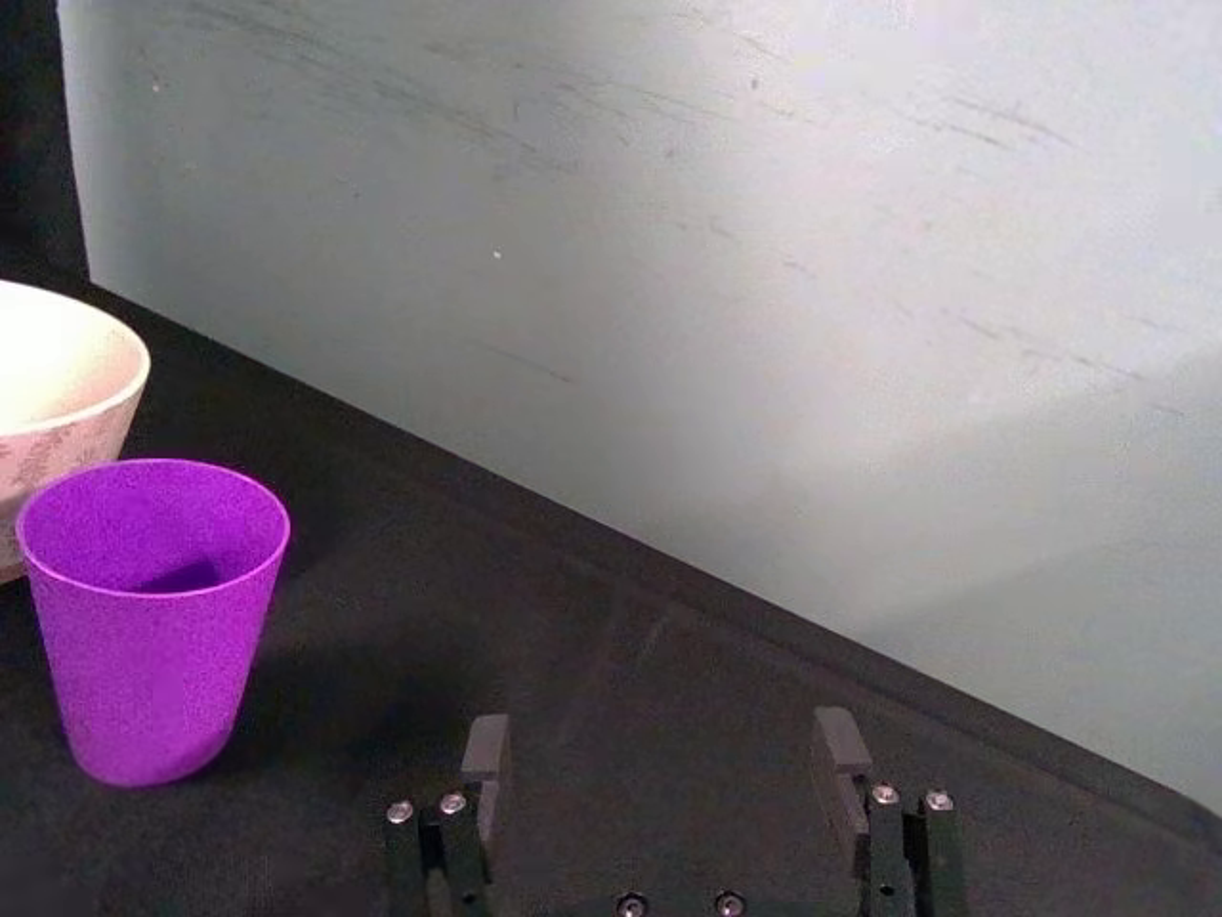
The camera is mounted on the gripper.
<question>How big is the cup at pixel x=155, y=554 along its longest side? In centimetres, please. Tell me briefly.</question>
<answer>The longest side of the cup at pixel x=155, y=554 is approximately 9.8 centimeters.</answer>
